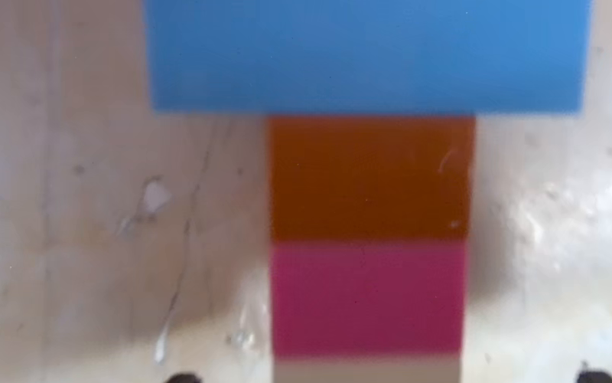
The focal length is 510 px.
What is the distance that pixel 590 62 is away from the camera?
0.318 ft

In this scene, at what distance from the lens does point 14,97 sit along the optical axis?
0.363 ft

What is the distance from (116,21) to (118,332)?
0.064 m

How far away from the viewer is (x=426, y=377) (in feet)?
0.300

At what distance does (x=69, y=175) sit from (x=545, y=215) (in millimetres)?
101

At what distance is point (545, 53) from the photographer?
0.069 meters

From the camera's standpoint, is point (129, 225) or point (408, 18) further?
point (129, 225)

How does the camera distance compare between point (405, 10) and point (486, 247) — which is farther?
point (486, 247)

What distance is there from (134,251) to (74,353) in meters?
0.027

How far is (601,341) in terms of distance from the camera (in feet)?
0.389

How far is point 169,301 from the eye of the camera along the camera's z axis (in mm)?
124

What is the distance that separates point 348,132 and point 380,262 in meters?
0.021

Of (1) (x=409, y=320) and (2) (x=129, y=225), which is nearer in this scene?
(1) (x=409, y=320)

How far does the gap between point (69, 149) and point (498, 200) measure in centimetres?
9.0

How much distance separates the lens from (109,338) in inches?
5.03

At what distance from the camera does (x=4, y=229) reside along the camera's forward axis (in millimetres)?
121

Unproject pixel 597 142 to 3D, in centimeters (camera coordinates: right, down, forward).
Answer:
(6.3, -1.0, 10.3)

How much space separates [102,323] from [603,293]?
0.112 metres

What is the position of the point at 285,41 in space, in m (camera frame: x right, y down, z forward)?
(-0.002, -0.020, 0.071)

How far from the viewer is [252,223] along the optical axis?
0.116 metres

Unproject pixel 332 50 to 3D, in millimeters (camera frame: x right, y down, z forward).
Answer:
(4, -19, 71)
